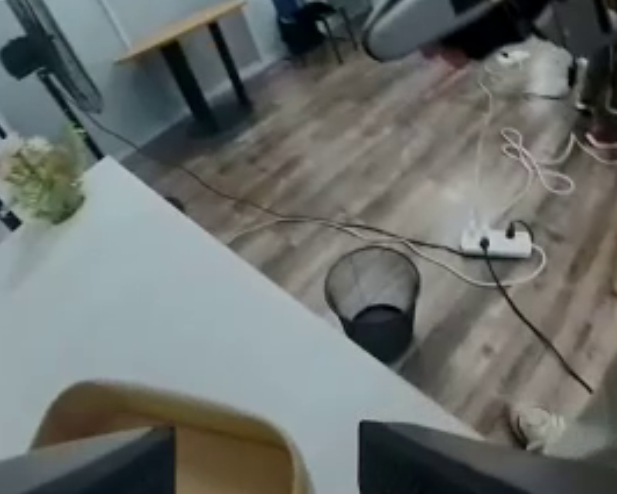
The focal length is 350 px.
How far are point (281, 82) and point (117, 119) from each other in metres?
1.382

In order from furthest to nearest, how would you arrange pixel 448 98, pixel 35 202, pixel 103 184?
pixel 448 98 > pixel 103 184 > pixel 35 202

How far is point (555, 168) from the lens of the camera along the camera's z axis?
1308mm

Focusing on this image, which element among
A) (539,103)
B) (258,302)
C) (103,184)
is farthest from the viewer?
(539,103)

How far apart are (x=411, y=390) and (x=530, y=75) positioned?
2.401 metres

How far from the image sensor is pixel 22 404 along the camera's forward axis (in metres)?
0.243

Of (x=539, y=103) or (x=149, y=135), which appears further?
(x=149, y=135)

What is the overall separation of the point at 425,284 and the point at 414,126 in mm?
1000

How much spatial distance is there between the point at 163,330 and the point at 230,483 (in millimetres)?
140

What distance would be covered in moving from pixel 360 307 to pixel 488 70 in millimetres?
1888

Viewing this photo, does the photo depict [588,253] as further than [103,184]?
Yes

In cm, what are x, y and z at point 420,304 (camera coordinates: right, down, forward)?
(35.5, 18.0, 107.5)

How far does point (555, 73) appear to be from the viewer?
1.822 metres

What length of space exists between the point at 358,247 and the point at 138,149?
2.245 metres

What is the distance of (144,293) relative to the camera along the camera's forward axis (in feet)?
0.983

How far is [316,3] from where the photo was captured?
2.466m

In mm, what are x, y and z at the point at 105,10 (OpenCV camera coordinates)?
(-1474, -1805, 2080)

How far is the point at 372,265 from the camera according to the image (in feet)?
3.204

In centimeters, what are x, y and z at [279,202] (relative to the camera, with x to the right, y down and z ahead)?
(-13.3, -20.6, 160.9)

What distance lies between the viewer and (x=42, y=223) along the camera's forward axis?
19.03 inches

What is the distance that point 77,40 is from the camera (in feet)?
6.697

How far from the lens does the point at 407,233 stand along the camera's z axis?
1285 millimetres

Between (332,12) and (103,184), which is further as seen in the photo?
(332,12)
